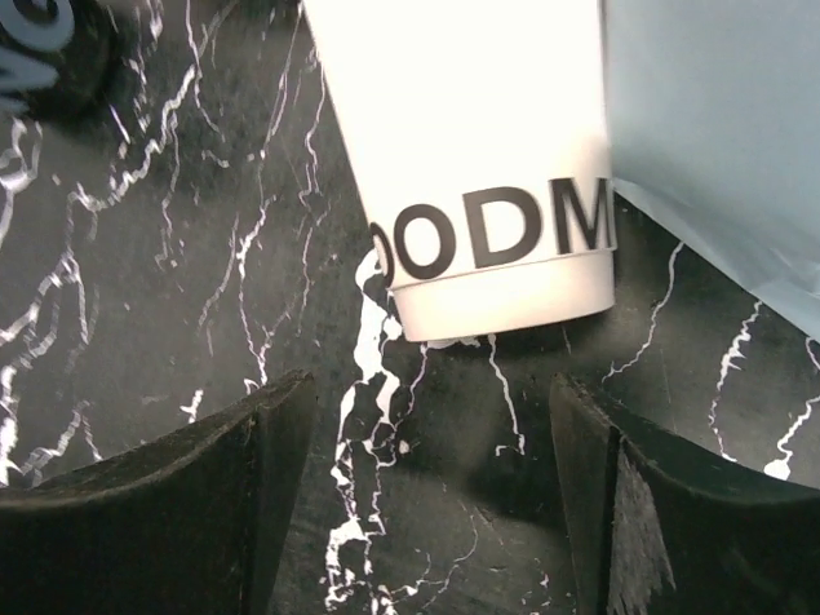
> Between the white cup at pixel 466,89 and the black-lidded cup at pixel 10,57, which has the larger pixel column number, counting from the image's left edge: the black-lidded cup at pixel 10,57 or the white cup at pixel 466,89?
the white cup
> If the white cup at pixel 466,89 were moved to exactly where the black-lidded cup at pixel 10,57 is, would it look bigger in the photo?
no
> Suppose the black-lidded cup at pixel 10,57 gets bumped leftward in the photo. Does that move it toward the centre?
no
> Relative to the black-lidded cup at pixel 10,57, does the white cup at pixel 466,89 belong to the foreground or the background of the shot?
the foreground
